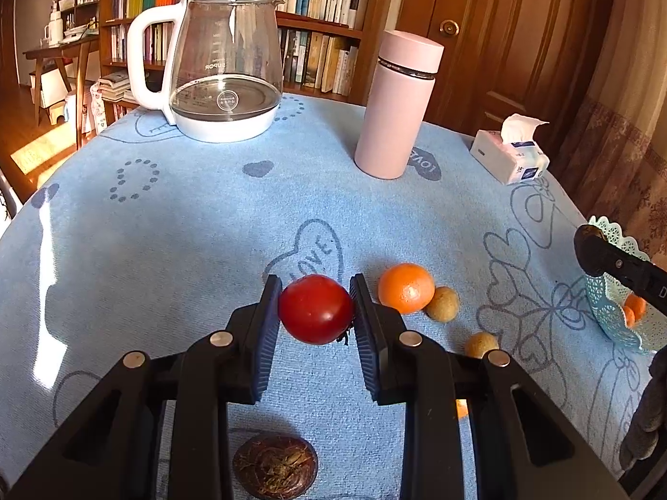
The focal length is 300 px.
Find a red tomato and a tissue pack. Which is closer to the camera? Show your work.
Red tomato: pixel (314, 305), depth ≈ 10.3 cm
Tissue pack: pixel (509, 154), depth ≈ 36.4 cm
Depths: 10.3 < 36.4
Closer: red tomato
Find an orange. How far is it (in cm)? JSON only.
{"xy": [405, 288], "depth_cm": 18.9}
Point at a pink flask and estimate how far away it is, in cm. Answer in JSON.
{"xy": [410, 58], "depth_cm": 24.5}
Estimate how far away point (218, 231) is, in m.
0.231
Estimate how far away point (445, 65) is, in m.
0.981
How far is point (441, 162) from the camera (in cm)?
39.1
